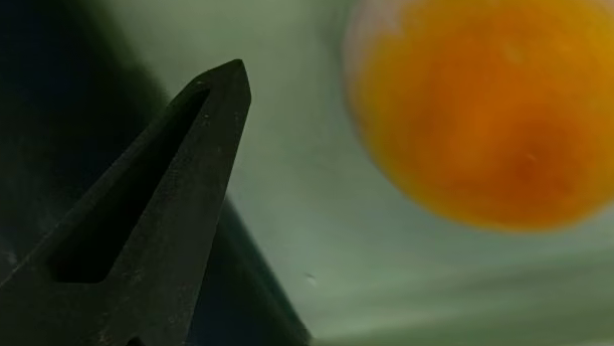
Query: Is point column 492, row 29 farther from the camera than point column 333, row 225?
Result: no
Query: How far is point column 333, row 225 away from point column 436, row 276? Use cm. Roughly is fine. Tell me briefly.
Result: The distance is about 3 cm.
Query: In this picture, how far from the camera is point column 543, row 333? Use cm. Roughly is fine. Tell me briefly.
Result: That's 17 cm.
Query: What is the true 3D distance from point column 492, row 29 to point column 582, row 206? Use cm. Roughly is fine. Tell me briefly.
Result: Just about 4 cm.
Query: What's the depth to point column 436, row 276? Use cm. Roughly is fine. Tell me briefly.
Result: Roughly 18 cm from the viewpoint.
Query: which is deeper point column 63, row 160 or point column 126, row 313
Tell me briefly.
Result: The more distant is point column 63, row 160.
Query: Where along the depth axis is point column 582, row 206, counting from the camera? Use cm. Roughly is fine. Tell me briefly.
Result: I'd estimate 12 cm.
